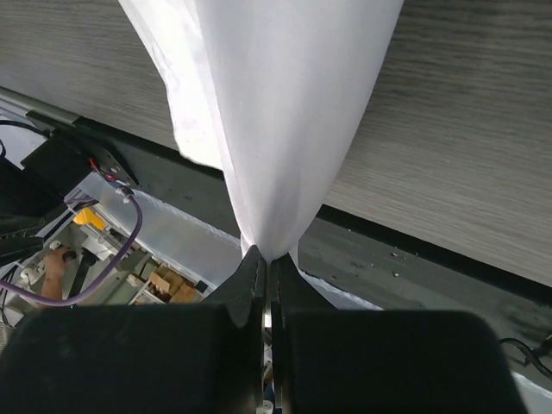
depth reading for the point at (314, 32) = 11 centimeters
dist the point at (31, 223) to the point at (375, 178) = 38 centimeters
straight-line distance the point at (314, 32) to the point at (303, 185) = 5 centimeters
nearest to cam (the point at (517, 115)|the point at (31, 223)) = the point at (517, 115)
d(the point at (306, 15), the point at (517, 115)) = 7 centimeters
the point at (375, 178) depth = 17 centimeters
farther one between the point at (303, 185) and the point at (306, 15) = the point at (303, 185)
